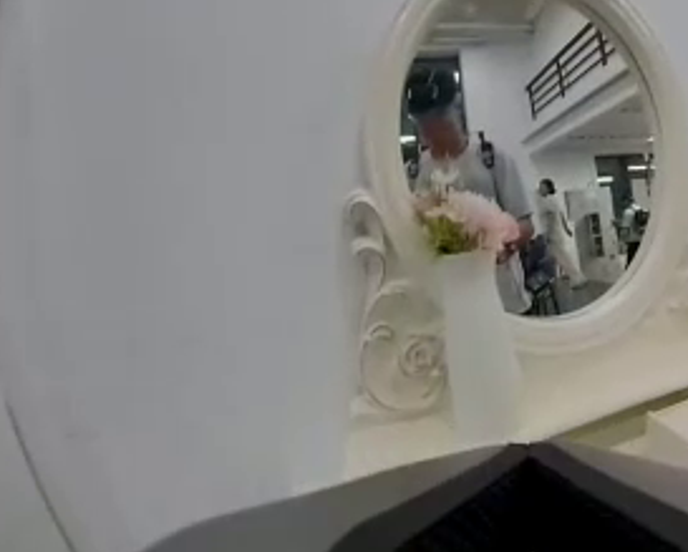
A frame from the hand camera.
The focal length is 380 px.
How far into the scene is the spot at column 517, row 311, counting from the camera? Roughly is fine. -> 22 in
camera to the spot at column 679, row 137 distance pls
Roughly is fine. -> 18 in
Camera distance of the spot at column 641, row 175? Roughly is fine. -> 20 in
